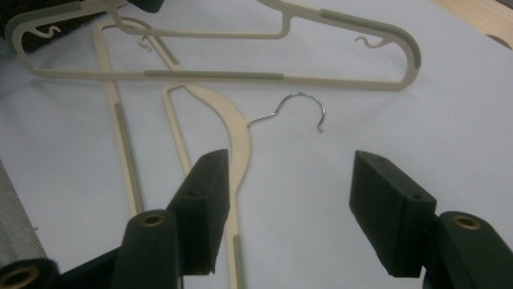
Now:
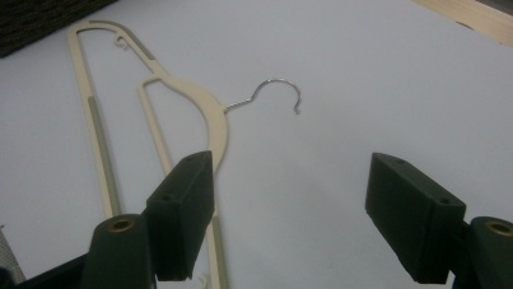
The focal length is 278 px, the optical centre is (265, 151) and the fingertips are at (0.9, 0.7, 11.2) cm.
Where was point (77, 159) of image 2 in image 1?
[103, 164]
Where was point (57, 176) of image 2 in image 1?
[85, 180]
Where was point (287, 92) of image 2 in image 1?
[311, 107]
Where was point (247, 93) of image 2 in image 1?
[271, 107]
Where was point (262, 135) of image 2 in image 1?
[284, 153]
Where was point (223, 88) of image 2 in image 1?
[247, 100]
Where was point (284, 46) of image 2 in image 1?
[310, 57]
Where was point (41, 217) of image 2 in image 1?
[71, 220]
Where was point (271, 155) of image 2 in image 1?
[292, 175]
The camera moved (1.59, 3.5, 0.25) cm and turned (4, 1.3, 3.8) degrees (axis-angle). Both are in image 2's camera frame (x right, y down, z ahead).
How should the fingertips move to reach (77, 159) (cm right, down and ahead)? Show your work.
Same point in image 1: (103, 164)
Lens distortion: small
With the camera's turn undone = (103, 164) rotated by (-4, -1.3, -3.8) degrees = (95, 195)
Disparity in y = 195 - 159 = 36 px
Pixels from centre = 195 - 151 = 44 px
Depth = (focal length · move down - pixels from centre · move ahead) / disparity = (278 · 3.5 - 44 · 0.25) / 36 = (973 - 11) / 36 = 962 / 36 = 26.7 cm
Right of the camera ≈ -18.3 cm
Down from the camera ≈ 0.8 cm
Offset = (right, down, depth) - fingertips = (-18.3, 0.8, 26.7) - (0.9, 0.7, 11.2) = (-19.2, 0.1, 15.5) cm
Between the fingers? no
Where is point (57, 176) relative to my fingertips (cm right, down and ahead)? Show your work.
Same point in image 1: (85, 180)
Lens distortion: small
With the camera's turn undone = (85, 180) rotated by (-4, -1.3, -3.8) degrees = (77, 213)
Disparity in y = 213 - 176 = 37 px
Pixels from centre = 213 - 151 = 62 px
Depth = (focal length · move down - pixels from centre · move ahead) / disparity = (278 · 3.5 - 62 · 0.25) / 37 = (973 - 15.5) / 37 = 957.5 / 37 = 25.9 cm
Right of the camera ≈ -19.6 cm
Down from the camera ≈ 2.3 cm
Offset = (right, down, depth) - fingertips = (-19.6, 2.3, 25.9) - (0.9, 0.7, 11.2) = (-20.5, 1.6, 14.7) cm
Between the fingers? no
